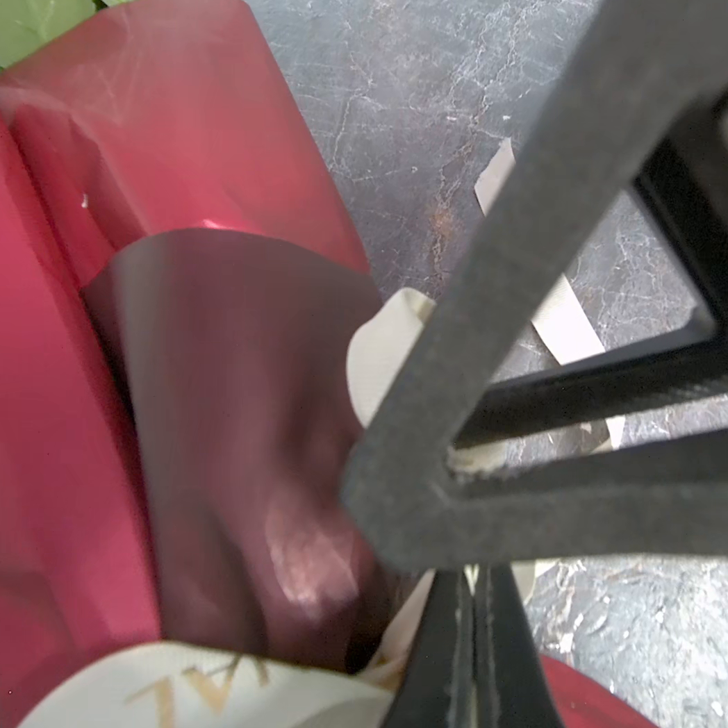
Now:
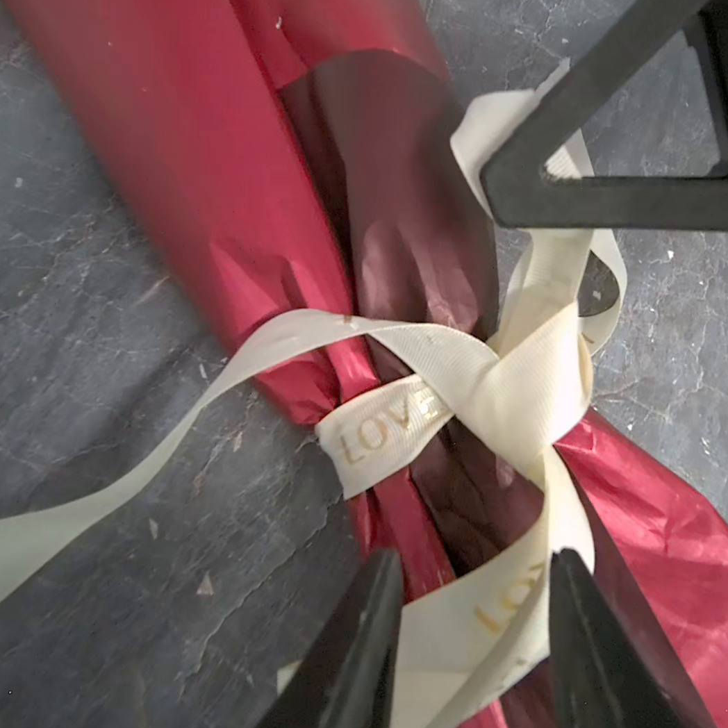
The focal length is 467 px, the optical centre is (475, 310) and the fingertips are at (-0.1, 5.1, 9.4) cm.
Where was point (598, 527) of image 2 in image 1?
out of view
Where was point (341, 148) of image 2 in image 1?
[133, 374]
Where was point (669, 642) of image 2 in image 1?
out of view
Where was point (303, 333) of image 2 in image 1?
[81, 724]
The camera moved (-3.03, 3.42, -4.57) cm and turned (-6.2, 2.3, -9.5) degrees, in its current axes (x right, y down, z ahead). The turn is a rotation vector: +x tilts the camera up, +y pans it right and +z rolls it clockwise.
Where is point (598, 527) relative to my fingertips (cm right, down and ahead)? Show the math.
Same point in image 1: out of view, so can't triangulate
Depth by eye ≈ 13.2 cm
Right of the camera ≈ 3.5 cm
Down from the camera ≈ 5.7 cm
Offset = (right, down, depth) - fingertips = (3.5, 5.7, 13.2) - (-0.1, 5.1, 9.4) = (3.6, 0.6, 3.8) cm
Would closing now pinch that exact spot? no
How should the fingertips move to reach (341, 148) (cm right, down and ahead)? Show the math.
Same point in image 1: (133, 374)
Lens distortion: small
Without the rotation = (133, 374) rotated by (6.2, -2.3, 9.5) degrees = (102, 264)
Shift in x = 102 - 341 = -239 px
Pixels from centre = 102 - 475 = -373 px
Depth = (focal length * move right - pixels from centre * move ahead) / shift = (467 * (-3.03) - (-373) * (-4.57)) / (-239) = (-1415.01 - 1704.61) / (-239) = -3119.62 / (-239) = 13.1 cm
Right of the camera ≈ -3.8 cm
Down from the camera ≈ -4.3 cm
Offset = (right, down, depth) - fingertips = (-3.8, -4.3, 13.1) - (-0.1, 5.1, 9.4) = (-3.7, -9.4, 3.7) cm
Would closing now pinch that exact spot? no
